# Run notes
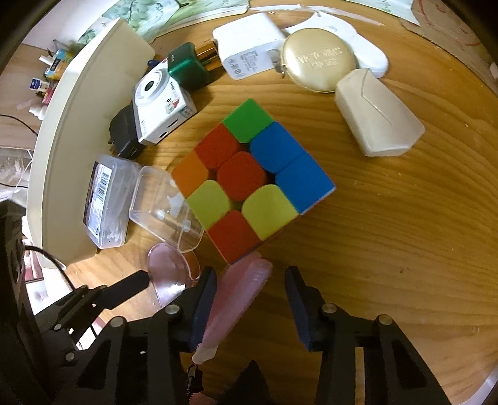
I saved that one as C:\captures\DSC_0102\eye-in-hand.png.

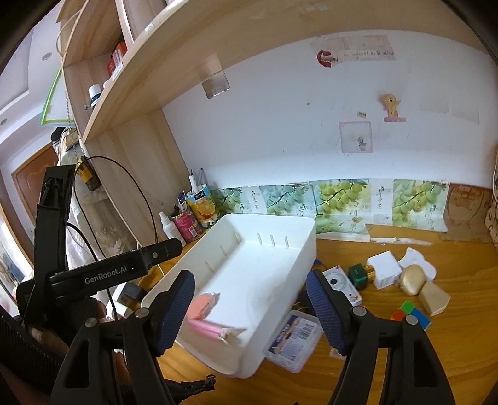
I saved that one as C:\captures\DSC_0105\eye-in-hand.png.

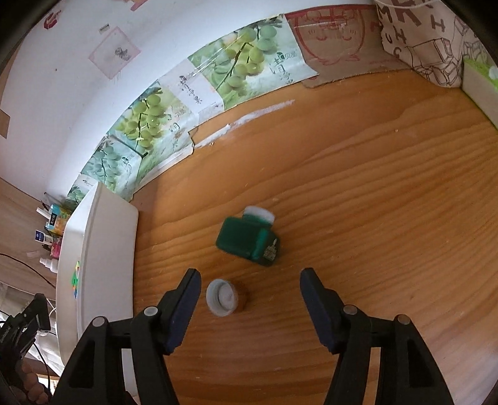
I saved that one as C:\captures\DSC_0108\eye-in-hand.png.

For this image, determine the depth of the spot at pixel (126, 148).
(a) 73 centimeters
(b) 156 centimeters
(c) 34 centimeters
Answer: c
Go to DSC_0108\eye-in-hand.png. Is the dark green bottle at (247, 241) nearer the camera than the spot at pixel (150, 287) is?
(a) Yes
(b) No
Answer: a
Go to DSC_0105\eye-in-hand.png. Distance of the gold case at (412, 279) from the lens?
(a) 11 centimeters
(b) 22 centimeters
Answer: b
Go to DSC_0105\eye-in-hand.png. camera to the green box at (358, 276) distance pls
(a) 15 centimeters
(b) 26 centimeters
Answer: b
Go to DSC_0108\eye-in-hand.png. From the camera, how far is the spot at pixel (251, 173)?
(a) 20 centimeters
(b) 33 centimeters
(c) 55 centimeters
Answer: a
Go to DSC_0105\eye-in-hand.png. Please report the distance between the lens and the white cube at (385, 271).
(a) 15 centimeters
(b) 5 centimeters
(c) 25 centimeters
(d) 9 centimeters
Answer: c
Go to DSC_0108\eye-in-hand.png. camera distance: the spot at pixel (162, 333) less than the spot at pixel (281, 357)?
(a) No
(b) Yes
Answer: b
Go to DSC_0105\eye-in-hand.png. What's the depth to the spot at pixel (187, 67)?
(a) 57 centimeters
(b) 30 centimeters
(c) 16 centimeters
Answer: b
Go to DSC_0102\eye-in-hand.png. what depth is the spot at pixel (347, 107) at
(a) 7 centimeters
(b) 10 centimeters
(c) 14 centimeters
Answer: b
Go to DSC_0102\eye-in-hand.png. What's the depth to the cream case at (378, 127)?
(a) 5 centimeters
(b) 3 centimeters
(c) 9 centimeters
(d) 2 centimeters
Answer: c
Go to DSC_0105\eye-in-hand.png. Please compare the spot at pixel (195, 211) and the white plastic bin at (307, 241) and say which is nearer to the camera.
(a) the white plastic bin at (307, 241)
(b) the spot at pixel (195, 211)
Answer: a
